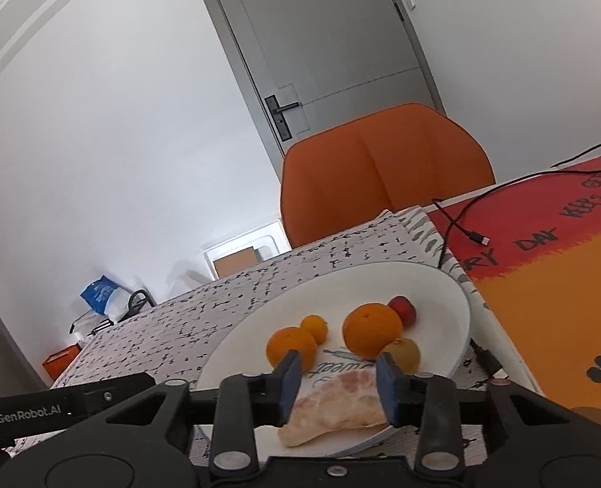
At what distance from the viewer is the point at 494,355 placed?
7.45 inches

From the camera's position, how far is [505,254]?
0.303 m

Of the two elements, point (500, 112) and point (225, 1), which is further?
point (225, 1)

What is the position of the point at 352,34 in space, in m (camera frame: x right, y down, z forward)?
(0.218, -1.002, 1.462)

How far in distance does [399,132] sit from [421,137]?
50 millimetres

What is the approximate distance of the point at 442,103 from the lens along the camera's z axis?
1.523m

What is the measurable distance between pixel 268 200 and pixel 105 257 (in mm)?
1076

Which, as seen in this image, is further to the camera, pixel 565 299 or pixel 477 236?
pixel 477 236

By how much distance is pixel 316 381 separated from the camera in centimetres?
24.4

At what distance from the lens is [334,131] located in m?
0.802

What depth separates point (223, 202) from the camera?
5.818 ft

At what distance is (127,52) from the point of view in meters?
1.524

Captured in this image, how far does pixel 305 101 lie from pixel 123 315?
149.5cm

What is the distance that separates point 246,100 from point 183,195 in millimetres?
580

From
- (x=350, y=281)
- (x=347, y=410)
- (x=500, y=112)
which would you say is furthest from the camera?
(x=500, y=112)

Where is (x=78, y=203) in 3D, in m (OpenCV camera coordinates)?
(-1.333, -0.270, 1.808)

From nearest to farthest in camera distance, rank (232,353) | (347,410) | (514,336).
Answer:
1. (347,410)
2. (514,336)
3. (232,353)

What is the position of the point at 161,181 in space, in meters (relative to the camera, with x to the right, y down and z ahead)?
(-0.737, -0.336, 1.755)

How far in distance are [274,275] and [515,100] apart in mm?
933

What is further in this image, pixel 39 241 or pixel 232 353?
pixel 39 241

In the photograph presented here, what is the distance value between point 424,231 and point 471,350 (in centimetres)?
21.0

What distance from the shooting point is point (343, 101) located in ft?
5.161

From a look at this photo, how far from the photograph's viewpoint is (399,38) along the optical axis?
145.1 cm
